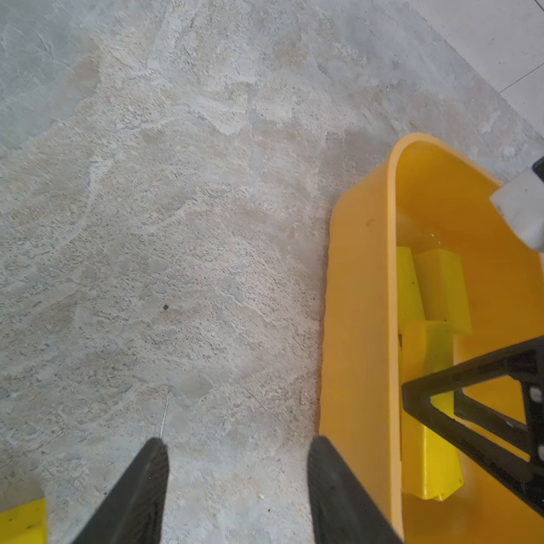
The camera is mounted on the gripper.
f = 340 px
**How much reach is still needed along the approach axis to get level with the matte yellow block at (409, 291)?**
About 0.139 meters.

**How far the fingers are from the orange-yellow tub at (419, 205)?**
About 0.245 meters.

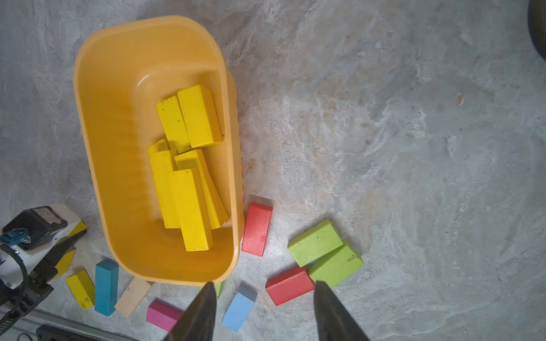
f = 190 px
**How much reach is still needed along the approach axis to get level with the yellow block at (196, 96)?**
About 0.156 meters.

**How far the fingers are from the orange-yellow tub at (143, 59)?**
About 0.253 meters.

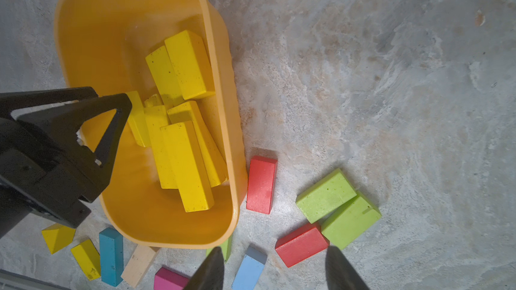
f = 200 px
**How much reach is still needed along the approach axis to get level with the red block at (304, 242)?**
About 0.097 meters.

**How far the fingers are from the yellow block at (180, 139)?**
About 0.155 meters.

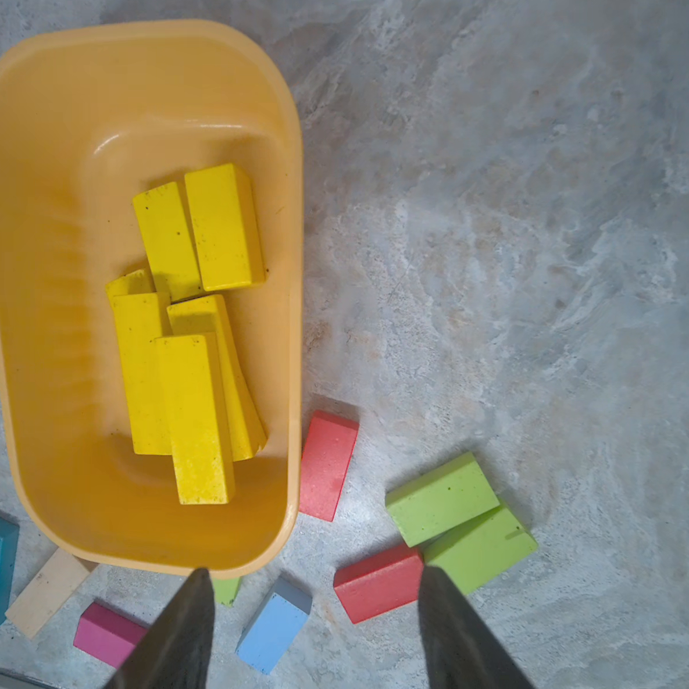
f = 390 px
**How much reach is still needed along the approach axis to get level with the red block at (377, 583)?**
About 0.101 meters.

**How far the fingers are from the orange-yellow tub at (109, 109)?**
About 0.246 meters.

